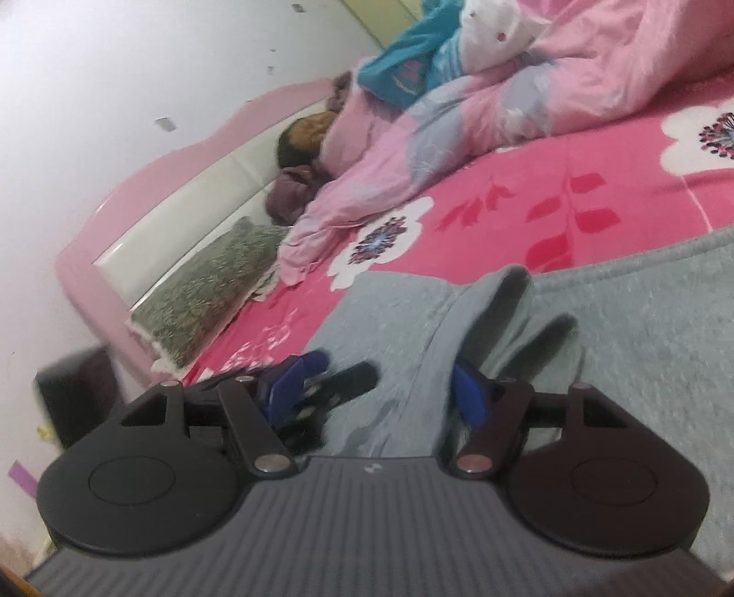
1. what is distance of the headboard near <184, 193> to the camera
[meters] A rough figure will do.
It's about 1.02 meters away.
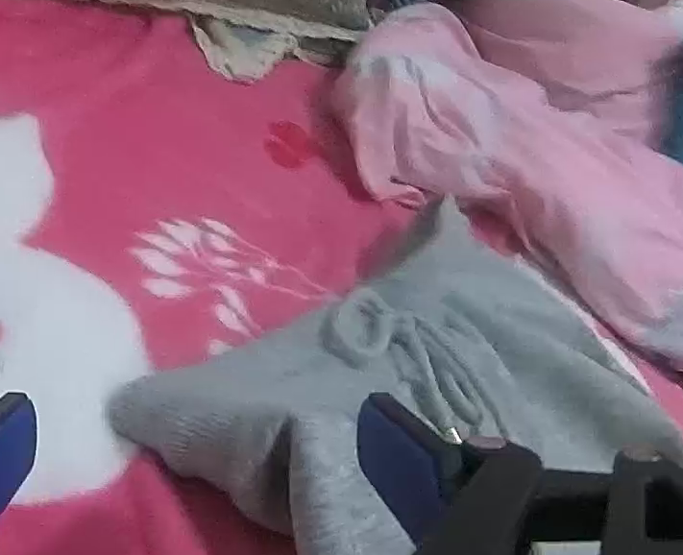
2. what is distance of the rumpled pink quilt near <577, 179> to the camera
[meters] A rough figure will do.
It's about 0.60 meters away.
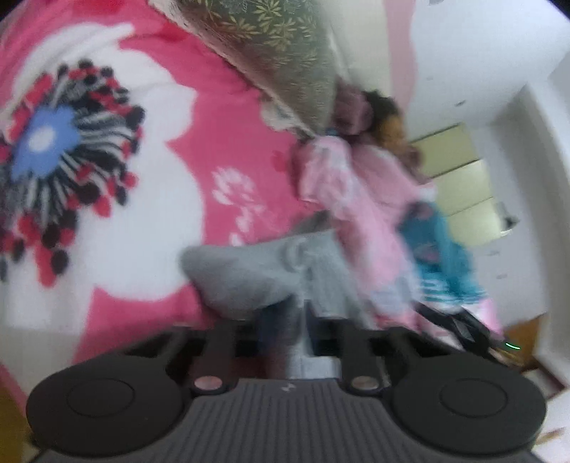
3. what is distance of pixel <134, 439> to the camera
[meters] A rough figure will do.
It's about 0.04 meters away.
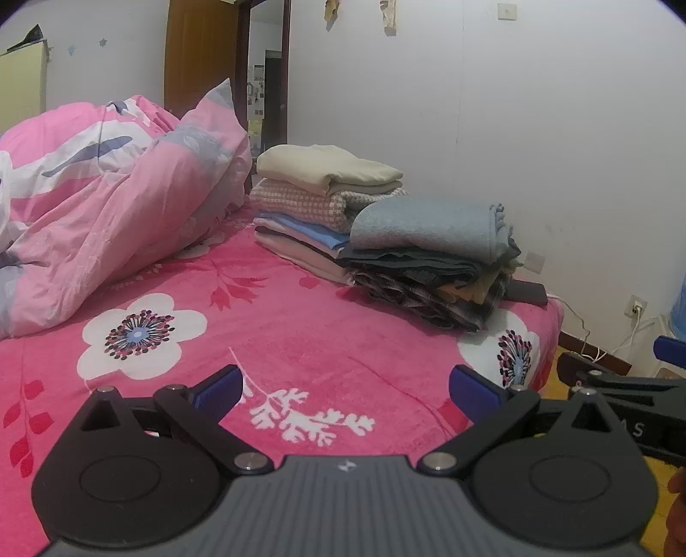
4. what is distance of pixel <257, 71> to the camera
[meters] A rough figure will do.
It's about 2.42 meters away.
